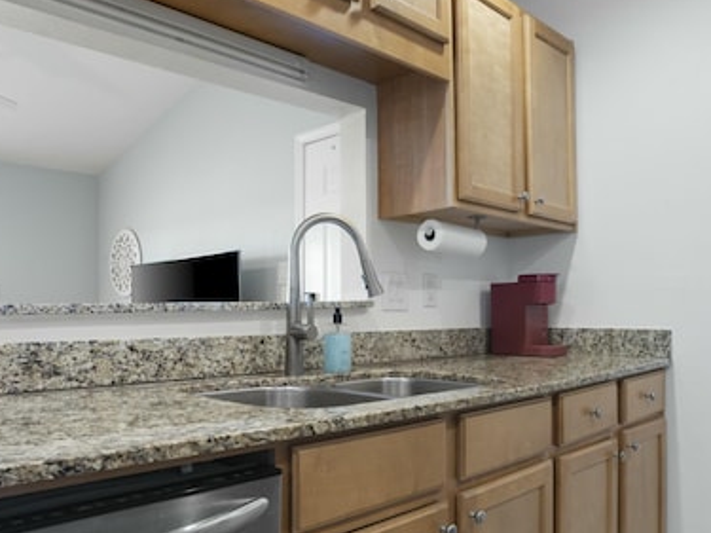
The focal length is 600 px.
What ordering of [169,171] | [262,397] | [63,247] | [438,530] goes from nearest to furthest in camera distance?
[438,530]
[262,397]
[169,171]
[63,247]

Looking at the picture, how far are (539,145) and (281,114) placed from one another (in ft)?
5.71

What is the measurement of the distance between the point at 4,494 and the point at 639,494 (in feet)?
6.44

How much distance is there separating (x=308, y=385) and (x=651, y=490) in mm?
1353

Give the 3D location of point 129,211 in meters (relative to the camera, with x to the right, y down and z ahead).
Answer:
(-2.02, -0.48, 5.31)

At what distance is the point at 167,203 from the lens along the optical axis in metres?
4.72

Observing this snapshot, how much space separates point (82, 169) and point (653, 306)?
5159mm

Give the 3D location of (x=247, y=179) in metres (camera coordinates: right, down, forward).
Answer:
(-0.69, -0.54, 3.82)

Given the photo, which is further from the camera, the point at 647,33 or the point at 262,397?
the point at 647,33

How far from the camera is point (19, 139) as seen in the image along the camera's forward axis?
4883 mm

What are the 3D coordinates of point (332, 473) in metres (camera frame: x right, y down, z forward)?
(-0.04, 0.35, 0.98)

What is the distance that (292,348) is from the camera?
168 cm

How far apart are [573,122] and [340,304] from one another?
4.26 ft

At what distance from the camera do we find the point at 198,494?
31.5 inches

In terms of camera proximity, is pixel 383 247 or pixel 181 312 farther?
pixel 383 247

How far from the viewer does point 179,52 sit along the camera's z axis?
61.0 inches

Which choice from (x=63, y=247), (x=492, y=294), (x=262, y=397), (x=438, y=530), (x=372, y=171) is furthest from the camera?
(x=63, y=247)

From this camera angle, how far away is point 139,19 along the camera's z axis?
56.6 inches

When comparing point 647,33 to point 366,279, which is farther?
point 647,33

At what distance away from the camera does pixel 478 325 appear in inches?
98.5

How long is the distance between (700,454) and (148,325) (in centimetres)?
194

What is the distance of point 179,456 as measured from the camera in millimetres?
765

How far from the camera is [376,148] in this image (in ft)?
6.86
